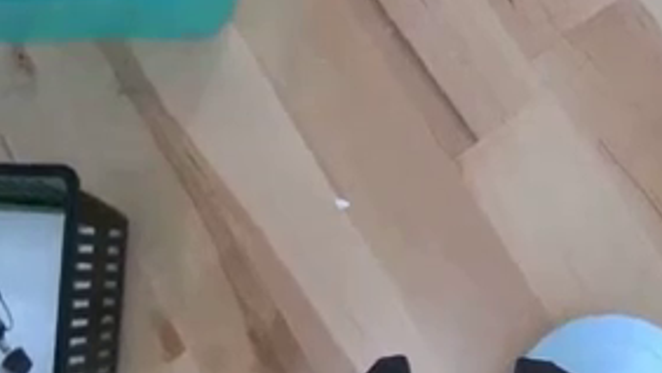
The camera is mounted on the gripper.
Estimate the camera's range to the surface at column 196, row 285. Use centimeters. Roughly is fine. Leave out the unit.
32
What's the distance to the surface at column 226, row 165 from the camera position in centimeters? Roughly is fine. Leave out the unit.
32
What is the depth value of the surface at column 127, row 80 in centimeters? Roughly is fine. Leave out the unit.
34
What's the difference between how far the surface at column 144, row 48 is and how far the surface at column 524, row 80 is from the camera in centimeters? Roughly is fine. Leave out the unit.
6
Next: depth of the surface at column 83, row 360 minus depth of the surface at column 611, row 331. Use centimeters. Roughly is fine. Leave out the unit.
5
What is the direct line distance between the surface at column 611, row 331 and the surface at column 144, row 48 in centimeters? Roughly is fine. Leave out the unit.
22
